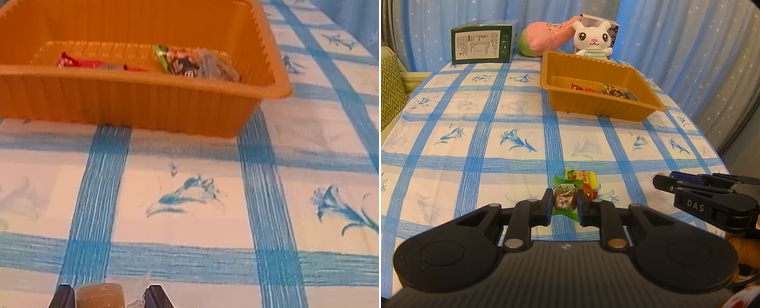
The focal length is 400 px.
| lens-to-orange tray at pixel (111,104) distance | 315 mm |
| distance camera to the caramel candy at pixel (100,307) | 126 mm |
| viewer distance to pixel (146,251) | 240 mm |
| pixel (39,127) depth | 330 mm |
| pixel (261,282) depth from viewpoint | 230 mm |
